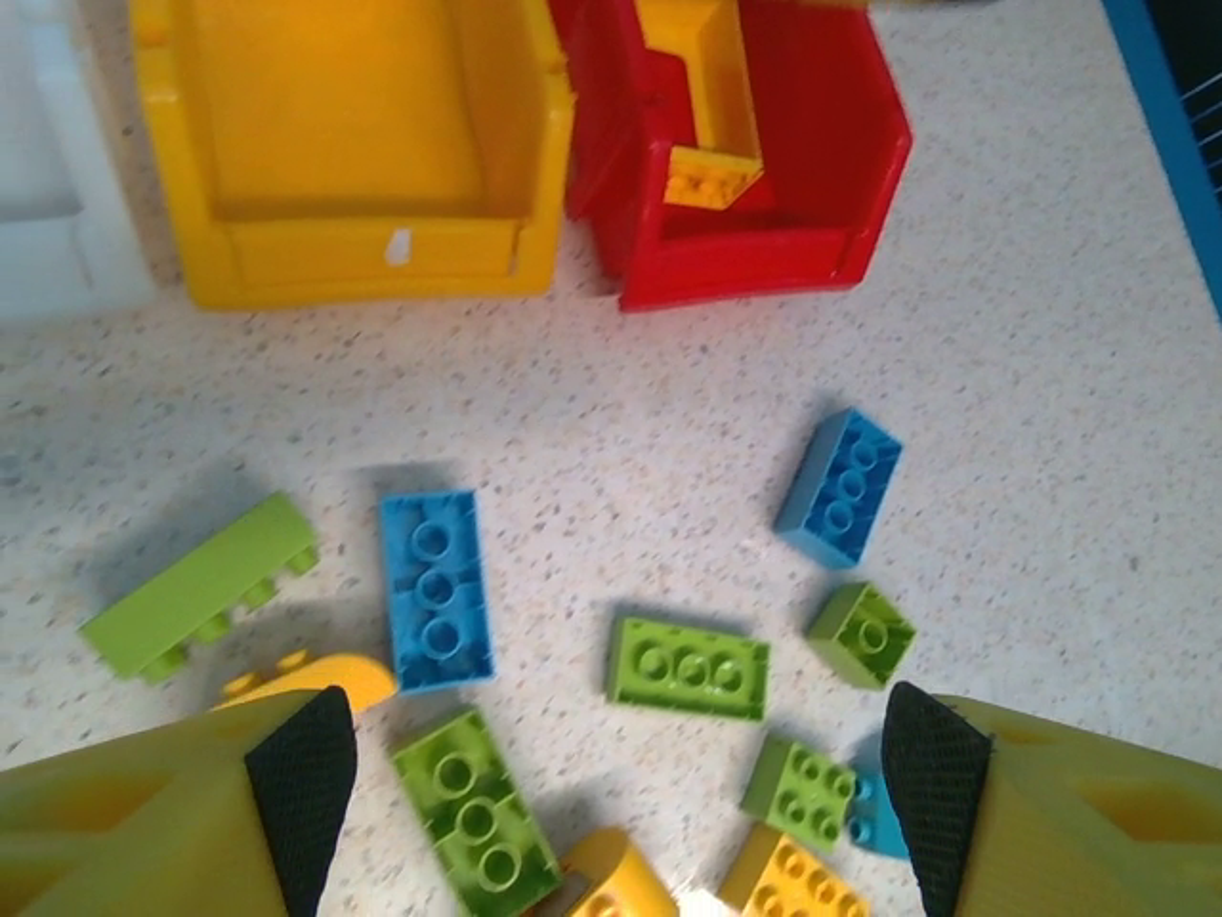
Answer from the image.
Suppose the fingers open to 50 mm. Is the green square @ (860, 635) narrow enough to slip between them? Yes
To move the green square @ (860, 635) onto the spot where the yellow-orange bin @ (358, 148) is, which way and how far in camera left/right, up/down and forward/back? Left by 200 mm / up by 193 mm / back by 14 mm
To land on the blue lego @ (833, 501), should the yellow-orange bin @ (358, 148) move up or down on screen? Down
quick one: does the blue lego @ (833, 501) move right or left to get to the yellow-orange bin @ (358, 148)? Left
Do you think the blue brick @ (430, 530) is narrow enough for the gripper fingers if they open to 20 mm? No
